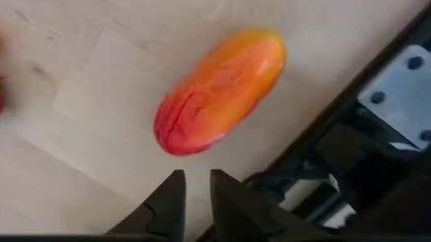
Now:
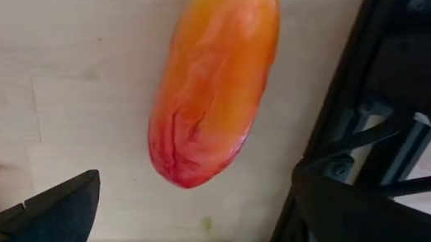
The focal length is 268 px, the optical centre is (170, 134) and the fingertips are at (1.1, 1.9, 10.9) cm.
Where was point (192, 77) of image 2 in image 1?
[214, 78]
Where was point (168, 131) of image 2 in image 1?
[180, 104]
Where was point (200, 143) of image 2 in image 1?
[195, 123]
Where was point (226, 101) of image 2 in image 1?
[226, 104]
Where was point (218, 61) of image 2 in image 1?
[234, 77]
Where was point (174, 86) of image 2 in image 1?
[199, 78]
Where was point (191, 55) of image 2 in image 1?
[219, 65]
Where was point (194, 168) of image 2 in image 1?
[182, 139]
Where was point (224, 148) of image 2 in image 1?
[208, 135]
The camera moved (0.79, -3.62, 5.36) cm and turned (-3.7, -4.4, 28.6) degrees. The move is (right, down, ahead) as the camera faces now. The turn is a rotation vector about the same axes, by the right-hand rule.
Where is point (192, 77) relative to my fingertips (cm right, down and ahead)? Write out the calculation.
In image 1: (214, 78)
Lens distortion: small
With the camera's turn undone = (214, 78) rotated by (3.7, 4.4, -28.6) degrees = (198, 40)
Disparity in y = 40 - 77 = -37 px
Pixels from centre = 40 - 134 = -94 px
Depth = (focal length * move down - pixels from centre * move ahead) / disparity = (268 * (-3.62) - (-94) * 5.36) / (-37) = (-970.16 - (-503.84)) / (-37) = -466.32 / (-37) = 12.6 cm
Right of the camera = (x - centre x) * depth / focal length = (192 - 170) * 12.6 / 268 = 1.0 cm
Down from the camera = (y - centre y) * depth / focal length = (77 - 134) * 12.6 / 268 = -2.7 cm
From the fingertips = (right, down, depth) - fingertips = (1.0, -2.7, 12.6) - (1.1, 1.9, 10.9) = (-0.1, -4.6, 1.7) cm
Between the fingers? no
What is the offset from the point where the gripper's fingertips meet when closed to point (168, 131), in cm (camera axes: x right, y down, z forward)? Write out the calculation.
In image 1: (180, 104)
Lens distortion: small
With the camera's turn undone = (180, 104) rotated by (3.7, 4.4, -28.6) degrees = (180, 81)
Disparity in y = 81 - 131 = -50 px
Pixels from centre = 81 - 134 = -53 px
Depth = (focal length * move down - pixels from centre * move ahead) / disparity = (268 * (-3.62) - (-53) * 5.36) / (-50) = (-970.16 - (-284.08)) / (-50) = -686.08 / (-50) = 13.7 cm
Right of the camera = (x - centre x) * depth / focal length = (168 - 170) * 13.7 / 268 = -0.1 cm
Down from the camera = (y - centre y) * depth / focal length = (131 - 134) * 13.7 / 268 = -0.2 cm
From the fingertips = (right, down, depth) - fingertips = (-0.1, -0.2, 13.7) - (1.1, 1.9, 10.9) = (-1.2, -2.1, 2.8) cm
Between the fingers? no
